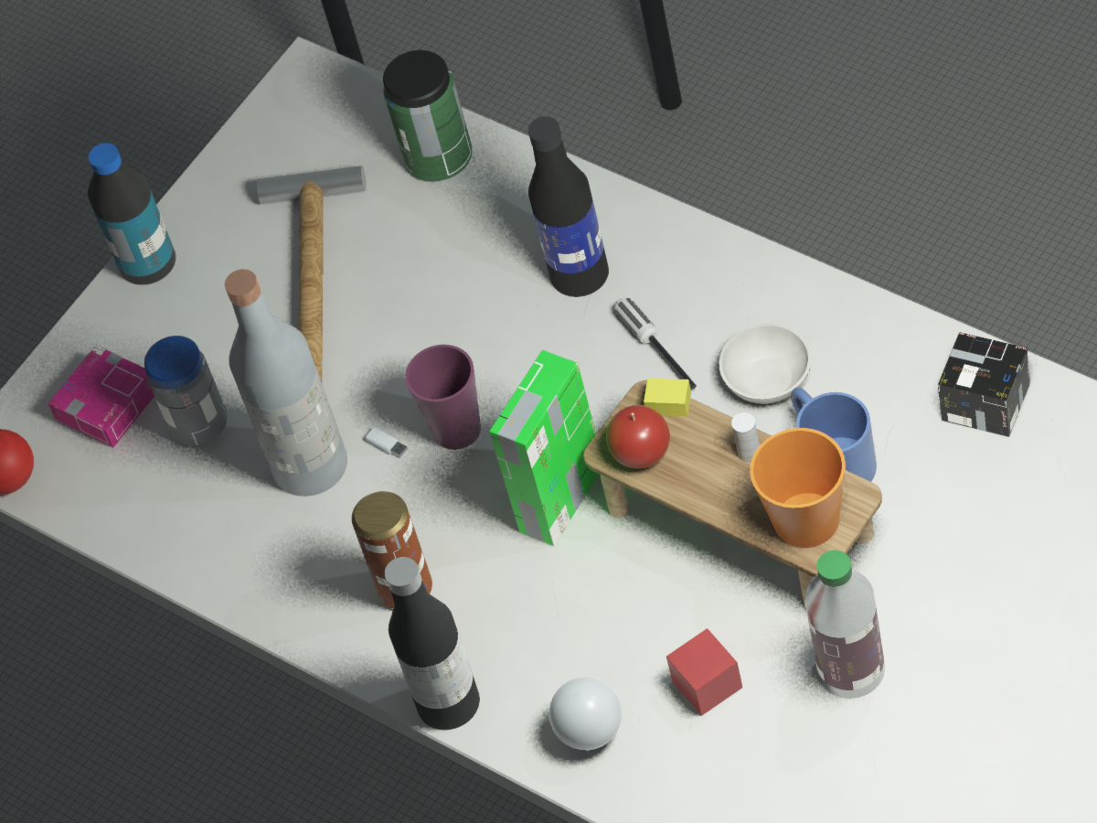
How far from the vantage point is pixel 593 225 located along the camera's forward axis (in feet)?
11.332

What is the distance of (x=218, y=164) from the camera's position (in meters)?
3.693

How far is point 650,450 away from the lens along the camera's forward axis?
325.4 centimetres

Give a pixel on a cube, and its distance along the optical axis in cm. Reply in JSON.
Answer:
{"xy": [704, 671], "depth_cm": 319.8}

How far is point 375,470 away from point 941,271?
1077mm

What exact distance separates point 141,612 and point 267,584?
0.819 metres

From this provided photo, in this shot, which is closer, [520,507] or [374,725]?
[520,507]

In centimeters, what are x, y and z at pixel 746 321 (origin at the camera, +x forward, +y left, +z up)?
(347.1, -19.5, 8.9)

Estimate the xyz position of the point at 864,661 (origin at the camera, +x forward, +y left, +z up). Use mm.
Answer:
(3166, -284, -225)

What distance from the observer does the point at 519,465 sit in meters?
3.255

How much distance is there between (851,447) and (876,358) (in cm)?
17.3

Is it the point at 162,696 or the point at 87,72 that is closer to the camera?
the point at 162,696

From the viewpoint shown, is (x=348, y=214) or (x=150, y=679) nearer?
(x=348, y=214)

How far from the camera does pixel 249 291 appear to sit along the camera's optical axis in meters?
3.204

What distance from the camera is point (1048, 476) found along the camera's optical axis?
3314mm

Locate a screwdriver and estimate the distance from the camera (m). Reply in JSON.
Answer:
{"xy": [645, 331], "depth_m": 3.458}

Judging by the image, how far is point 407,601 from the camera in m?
3.102

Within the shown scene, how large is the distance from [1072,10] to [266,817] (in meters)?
1.465

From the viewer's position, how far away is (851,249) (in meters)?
4.310
